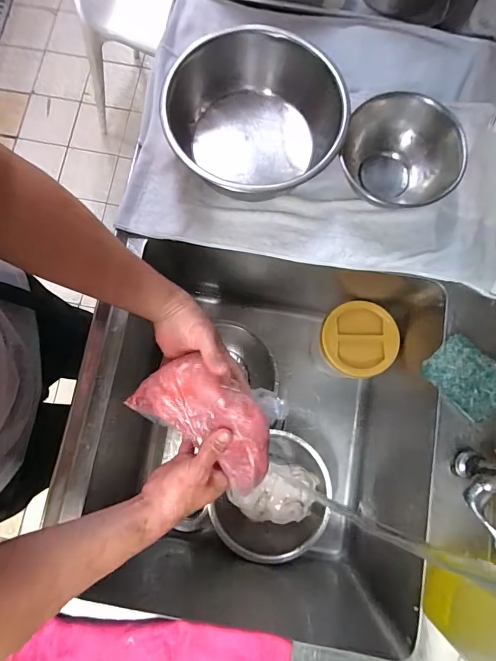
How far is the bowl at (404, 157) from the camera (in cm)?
55.1
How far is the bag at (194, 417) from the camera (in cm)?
49.5
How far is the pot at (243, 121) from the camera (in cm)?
56.7
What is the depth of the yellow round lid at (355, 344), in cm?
71.0
